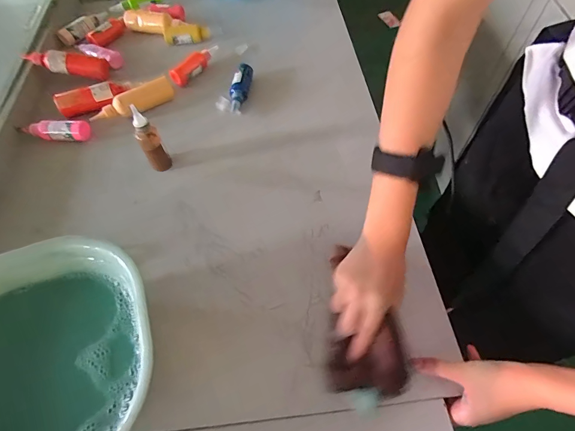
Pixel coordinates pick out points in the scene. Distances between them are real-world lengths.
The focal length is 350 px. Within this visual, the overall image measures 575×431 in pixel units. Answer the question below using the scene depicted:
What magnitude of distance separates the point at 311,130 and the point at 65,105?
16.16 inches

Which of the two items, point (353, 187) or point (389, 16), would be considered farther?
point (389, 16)

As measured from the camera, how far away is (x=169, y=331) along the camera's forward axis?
0.398m

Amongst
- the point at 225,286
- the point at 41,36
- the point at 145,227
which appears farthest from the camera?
the point at 41,36

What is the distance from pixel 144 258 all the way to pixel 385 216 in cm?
31.1

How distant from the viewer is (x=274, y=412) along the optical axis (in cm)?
36.4

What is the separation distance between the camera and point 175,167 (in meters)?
0.532

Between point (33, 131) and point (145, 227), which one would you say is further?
point (33, 131)

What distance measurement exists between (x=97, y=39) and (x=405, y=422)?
818mm

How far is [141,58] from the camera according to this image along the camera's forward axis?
0.687m

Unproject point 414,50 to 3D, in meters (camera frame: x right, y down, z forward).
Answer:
(0.106, -0.138, 0.289)

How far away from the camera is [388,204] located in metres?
0.351

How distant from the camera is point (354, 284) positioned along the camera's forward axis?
35.4 centimetres

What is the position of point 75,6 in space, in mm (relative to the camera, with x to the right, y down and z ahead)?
(-440, -434, 718)

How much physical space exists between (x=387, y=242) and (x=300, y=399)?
0.190 metres

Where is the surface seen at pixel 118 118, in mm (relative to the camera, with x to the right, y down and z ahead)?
(-288, -165, 590)

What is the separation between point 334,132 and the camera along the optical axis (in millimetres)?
571

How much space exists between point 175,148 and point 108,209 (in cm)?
13.6

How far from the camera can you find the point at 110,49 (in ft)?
2.171

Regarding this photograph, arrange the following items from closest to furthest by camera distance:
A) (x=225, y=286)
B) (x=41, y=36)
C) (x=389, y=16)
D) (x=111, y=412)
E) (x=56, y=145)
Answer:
(x=111, y=412)
(x=225, y=286)
(x=56, y=145)
(x=41, y=36)
(x=389, y=16)

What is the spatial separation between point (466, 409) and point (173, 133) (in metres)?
0.532

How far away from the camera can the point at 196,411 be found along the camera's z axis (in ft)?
1.204

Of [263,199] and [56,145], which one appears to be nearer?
[263,199]
